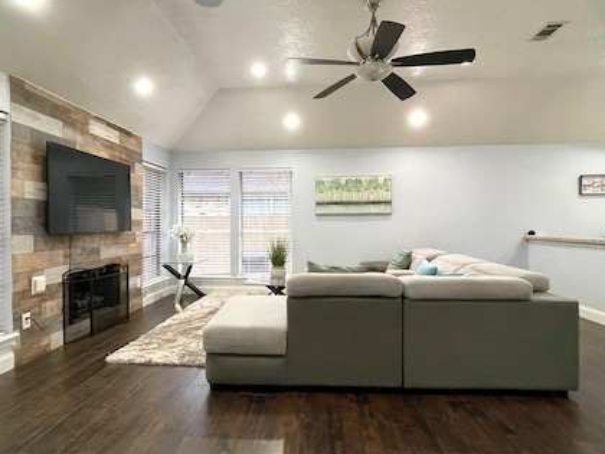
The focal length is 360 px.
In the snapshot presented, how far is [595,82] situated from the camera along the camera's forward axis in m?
4.89

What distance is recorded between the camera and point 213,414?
85.0 inches

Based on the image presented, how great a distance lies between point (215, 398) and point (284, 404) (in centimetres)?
47

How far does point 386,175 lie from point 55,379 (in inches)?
198

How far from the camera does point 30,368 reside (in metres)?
2.85

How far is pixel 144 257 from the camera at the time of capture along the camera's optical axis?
209 inches

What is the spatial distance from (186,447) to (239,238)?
14.7 feet

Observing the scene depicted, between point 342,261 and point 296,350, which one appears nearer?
point 296,350

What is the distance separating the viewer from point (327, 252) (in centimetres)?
605

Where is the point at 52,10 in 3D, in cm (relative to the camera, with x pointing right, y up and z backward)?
(-181, 156, -253)

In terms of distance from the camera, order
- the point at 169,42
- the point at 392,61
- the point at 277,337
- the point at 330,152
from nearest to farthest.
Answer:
the point at 277,337
the point at 392,61
the point at 169,42
the point at 330,152

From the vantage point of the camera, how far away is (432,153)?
5929 mm

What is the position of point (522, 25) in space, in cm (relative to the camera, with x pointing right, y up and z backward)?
(203, 188, -346)

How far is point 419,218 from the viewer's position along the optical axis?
5954 millimetres

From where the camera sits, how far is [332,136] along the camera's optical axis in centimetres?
572

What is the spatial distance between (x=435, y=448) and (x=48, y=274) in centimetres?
340

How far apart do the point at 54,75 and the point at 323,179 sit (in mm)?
3888

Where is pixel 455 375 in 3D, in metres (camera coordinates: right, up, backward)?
(1.03, -1.00, -2.48)

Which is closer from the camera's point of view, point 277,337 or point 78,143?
point 277,337

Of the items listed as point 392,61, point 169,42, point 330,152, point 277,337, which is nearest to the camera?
point 277,337

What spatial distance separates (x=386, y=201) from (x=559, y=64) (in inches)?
107

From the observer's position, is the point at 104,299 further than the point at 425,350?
Yes

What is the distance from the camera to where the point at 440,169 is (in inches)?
233
